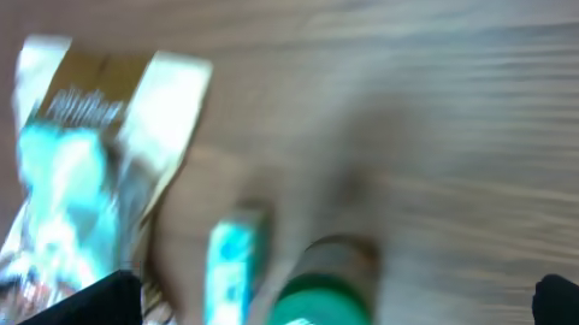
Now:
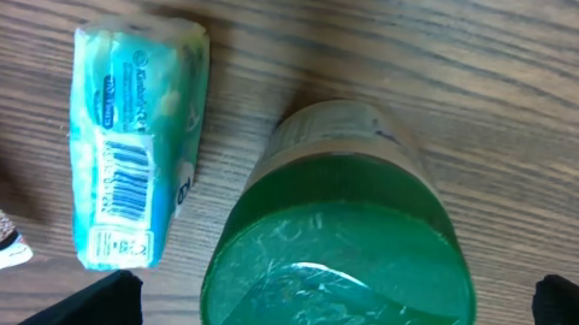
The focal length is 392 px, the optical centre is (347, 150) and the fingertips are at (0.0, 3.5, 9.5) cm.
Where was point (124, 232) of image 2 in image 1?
[227, 314]
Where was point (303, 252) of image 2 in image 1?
[302, 313]
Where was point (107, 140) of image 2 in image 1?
[225, 268]
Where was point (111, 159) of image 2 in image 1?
[225, 276]
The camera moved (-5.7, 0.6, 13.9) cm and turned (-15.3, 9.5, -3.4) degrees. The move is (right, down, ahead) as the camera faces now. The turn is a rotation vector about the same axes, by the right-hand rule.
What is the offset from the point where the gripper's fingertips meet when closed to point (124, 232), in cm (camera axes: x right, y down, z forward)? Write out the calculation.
Match in image 1: (227, 314)
Lens distortion: small
Without the rotation = (227, 314) rotated by (15.3, -9.5, 3.4) degrees = (156, 198)
Parallax in y = 198 - 232 = -34 px
Pixels from centre = 198 - 150 = 48 px
Depth = (focal length * move down - pixels from centre * move ahead) / parallax = (392 * 0.6 - 48 * 13.9) / (-34) = (235.2 - 667.2) / (-34) = -432 / (-34) = 12.7 cm
Right of the camera = (x - centre x) * depth / focal length = (124 - 347) * 12.7 / 392 = -7.2 cm
Down from the camera = (y - centre y) * depth / focal length = (232 - 150) * 12.7 / 392 = 2.7 cm
Offset = (right, down, depth) - fingertips = (-7.2, 2.7, 12.7) - (0.0, 3.5, 9.5) = (-7.2, -0.8, 3.2) cm
Would the fingertips close on that exact spot? no
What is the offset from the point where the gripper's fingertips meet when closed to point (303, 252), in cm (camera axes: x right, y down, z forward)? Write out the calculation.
Match in image 1: (302, 313)
Lens distortion: small
Without the rotation = (302, 313) rotated by (15.3, -9.5, 3.4) degrees = (233, 199)
Parallax in x = 233 - 303 = -70 px
Pixels from centre = 233 - 347 = -114 px
Depth = (focal length * move right - pixels from centre * move ahead) / parallax = (392 * (-5.7) - (-114) * 13.9) / (-70) = (-2234.4 - (-1584.6)) / (-70) = -649.8 / (-70) = 9.3 cm
Right of the camera = (x - centre x) * depth / focal length = (303 - 347) * 9.3 / 392 = -1.0 cm
Down from the camera = (y - centre y) * depth / focal length = (252 - 150) * 9.3 / 392 = 2.4 cm
Offset = (right, down, depth) - fingertips = (-1.0, 2.4, 9.3) - (0.0, 3.5, 9.5) = (-1.0, -1.1, -0.2) cm
Would the fingertips close on that exact spot? maybe
